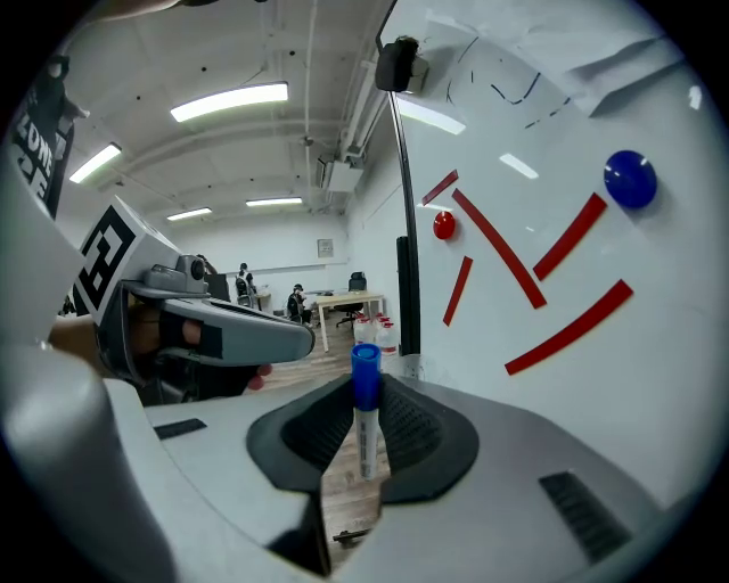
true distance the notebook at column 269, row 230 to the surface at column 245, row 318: No notebook visible.
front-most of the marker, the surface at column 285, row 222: The marker.
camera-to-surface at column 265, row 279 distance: 445.1 cm.
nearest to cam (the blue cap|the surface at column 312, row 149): The blue cap.
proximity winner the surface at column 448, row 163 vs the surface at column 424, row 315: The surface at column 448, row 163.
